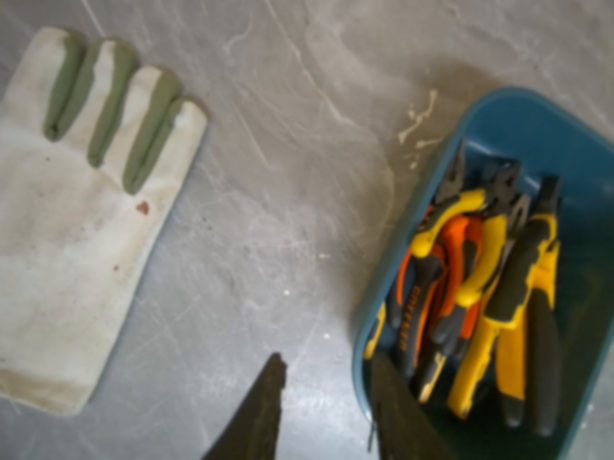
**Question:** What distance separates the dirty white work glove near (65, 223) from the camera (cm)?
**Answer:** 20.6

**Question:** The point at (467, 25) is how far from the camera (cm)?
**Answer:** 23.7

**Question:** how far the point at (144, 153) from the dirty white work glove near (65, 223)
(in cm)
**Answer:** 7.5

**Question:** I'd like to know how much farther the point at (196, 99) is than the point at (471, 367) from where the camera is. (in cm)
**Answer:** 5.5

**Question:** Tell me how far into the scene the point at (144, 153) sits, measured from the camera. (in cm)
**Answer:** 20.8

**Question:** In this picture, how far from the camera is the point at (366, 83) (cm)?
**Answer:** 22.9

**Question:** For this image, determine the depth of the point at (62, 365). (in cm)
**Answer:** 20.8

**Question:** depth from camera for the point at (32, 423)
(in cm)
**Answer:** 21.3

